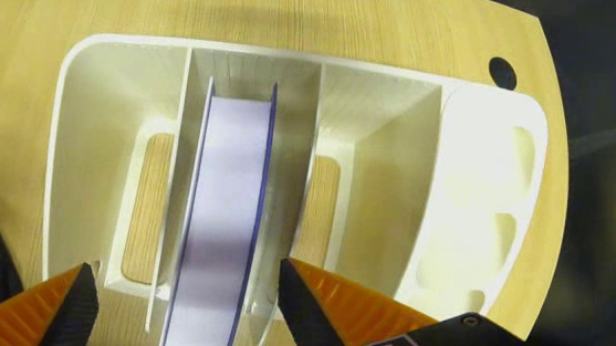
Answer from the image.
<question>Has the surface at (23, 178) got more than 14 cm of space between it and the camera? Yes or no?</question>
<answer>yes</answer>
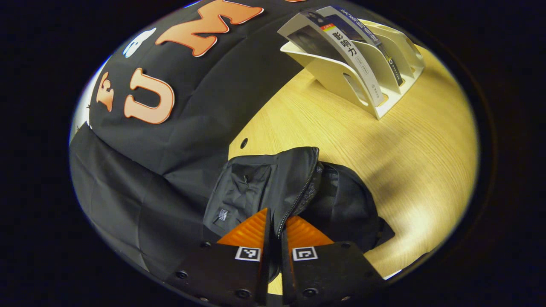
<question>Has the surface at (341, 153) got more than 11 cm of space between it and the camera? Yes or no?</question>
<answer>yes</answer>
